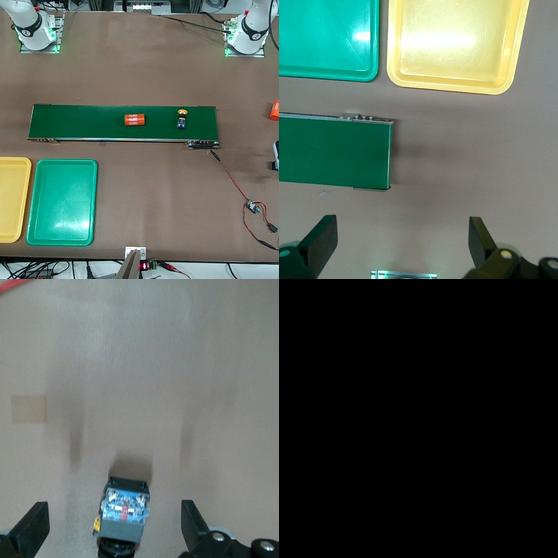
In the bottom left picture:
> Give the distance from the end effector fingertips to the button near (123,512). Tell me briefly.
My estimate: 1 cm.
